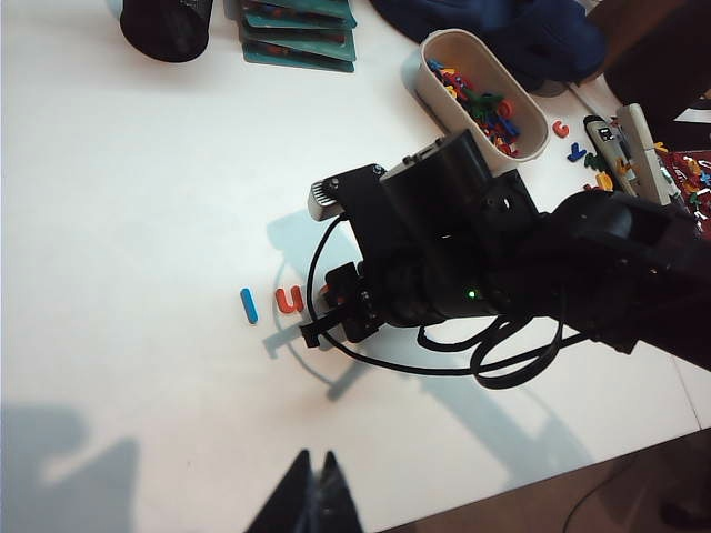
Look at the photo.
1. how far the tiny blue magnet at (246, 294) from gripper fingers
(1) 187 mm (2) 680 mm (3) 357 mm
3
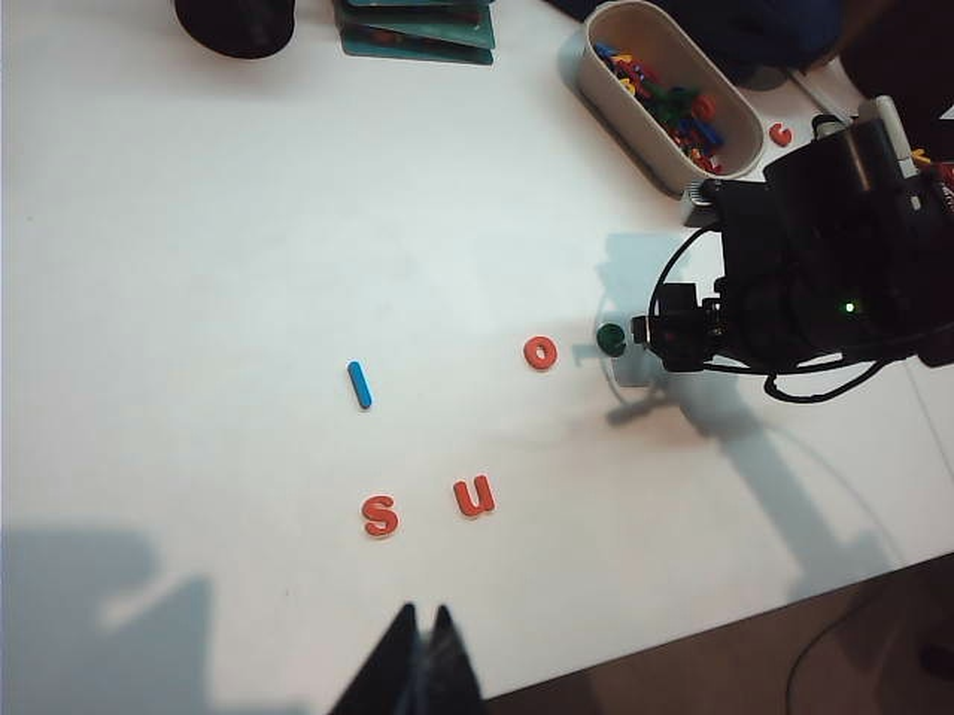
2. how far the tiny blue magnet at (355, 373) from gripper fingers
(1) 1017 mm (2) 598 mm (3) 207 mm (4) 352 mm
4
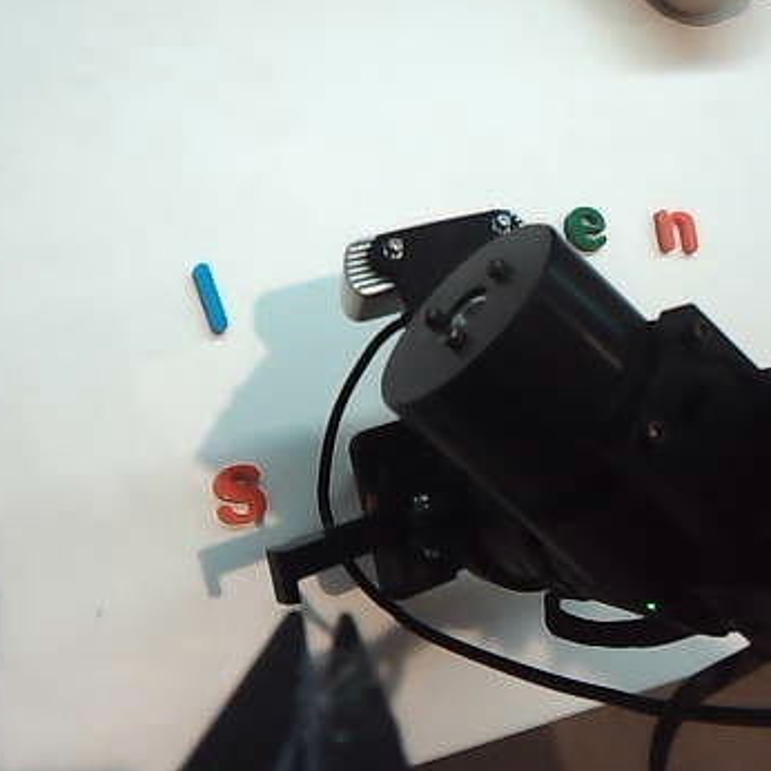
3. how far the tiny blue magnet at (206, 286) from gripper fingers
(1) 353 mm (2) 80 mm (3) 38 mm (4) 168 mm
1
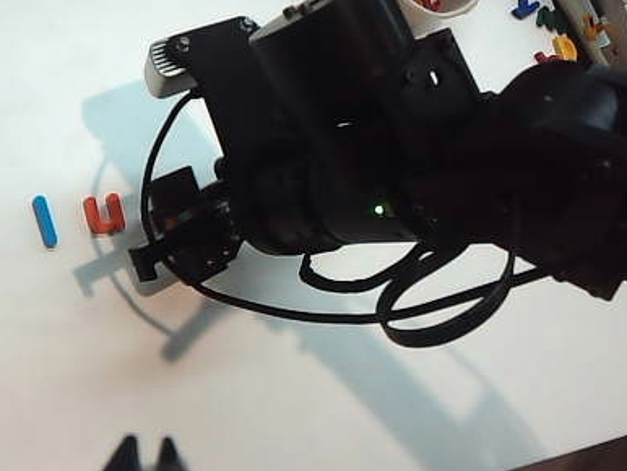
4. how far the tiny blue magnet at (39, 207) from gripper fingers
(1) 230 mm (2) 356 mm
2
